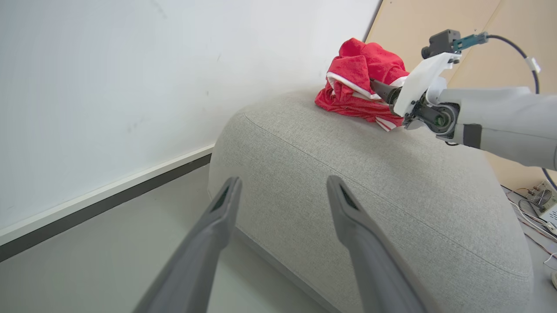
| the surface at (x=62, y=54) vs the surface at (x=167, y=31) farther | surface at (x=167, y=31) |
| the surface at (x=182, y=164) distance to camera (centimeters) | 65 |
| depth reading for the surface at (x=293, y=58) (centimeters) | 85 |
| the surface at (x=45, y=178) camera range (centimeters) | 37 |
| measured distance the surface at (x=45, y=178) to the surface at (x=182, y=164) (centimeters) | 31 |
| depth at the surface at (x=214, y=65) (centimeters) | 56 |
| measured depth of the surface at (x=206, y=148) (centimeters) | 71 |
